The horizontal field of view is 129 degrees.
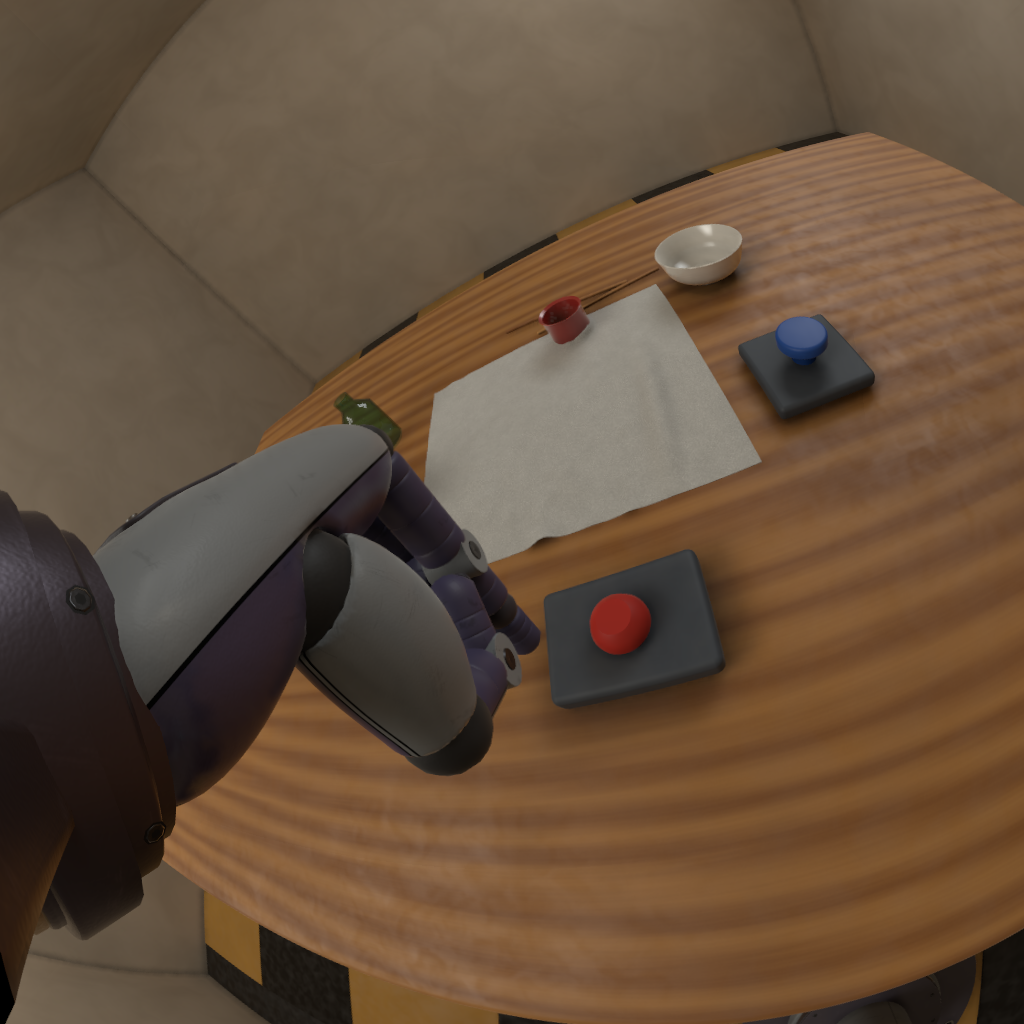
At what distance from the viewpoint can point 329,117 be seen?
1951 mm

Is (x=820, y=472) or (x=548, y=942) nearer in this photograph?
(x=548, y=942)

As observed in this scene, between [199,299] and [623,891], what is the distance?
3977mm

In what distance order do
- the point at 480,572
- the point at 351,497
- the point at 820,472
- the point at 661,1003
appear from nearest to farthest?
the point at 351,497
the point at 480,572
the point at 661,1003
the point at 820,472

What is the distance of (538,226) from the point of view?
2.734 m

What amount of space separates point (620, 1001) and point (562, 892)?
0.395 feet

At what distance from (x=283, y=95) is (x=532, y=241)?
205.3 centimetres

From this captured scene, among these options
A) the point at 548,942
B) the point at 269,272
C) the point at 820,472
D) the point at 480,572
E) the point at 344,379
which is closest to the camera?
the point at 480,572

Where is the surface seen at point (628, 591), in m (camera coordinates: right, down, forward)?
(0.101, 0.069, 0.381)

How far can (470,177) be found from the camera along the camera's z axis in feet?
7.943

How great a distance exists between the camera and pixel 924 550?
0.274m

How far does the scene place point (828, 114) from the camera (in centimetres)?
176.9

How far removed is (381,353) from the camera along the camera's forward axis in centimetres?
109.0

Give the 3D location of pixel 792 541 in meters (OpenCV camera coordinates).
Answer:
(0.250, 0.026, 0.352)

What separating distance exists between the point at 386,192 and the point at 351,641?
331.4 centimetres

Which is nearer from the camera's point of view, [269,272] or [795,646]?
[795,646]

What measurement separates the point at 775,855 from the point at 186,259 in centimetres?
422.7

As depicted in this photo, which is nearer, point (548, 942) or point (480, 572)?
point (480, 572)

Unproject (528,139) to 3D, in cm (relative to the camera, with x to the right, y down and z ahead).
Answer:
(10.5, -236.9, 221.8)

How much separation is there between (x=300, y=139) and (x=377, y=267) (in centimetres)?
114.8

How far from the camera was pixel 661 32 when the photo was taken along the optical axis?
1.546 m

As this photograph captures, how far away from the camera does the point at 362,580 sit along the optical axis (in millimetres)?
79

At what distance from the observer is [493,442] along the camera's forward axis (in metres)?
0.643
